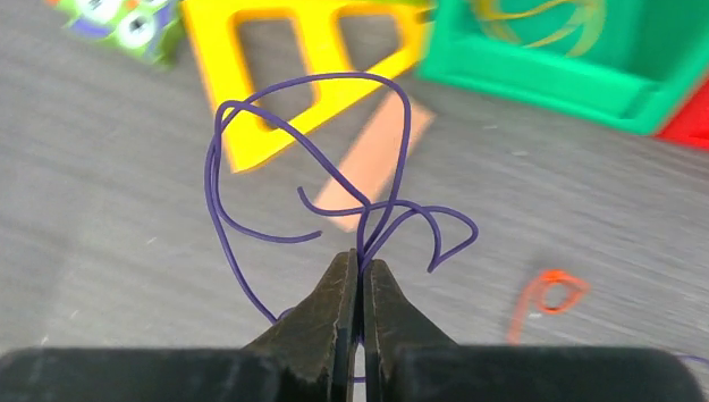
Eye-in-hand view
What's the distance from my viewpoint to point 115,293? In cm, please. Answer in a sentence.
It's roughly 28.1 cm from the lens.
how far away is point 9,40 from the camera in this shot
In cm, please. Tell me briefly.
Depth: 28.2 cm.
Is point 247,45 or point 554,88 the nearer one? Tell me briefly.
Looks like point 554,88.
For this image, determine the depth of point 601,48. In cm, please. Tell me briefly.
Approximately 26.6 cm.
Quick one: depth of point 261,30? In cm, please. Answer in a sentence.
I'd say 27.5 cm.
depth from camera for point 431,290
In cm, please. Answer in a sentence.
Point 431,290 sits about 27.3 cm away.
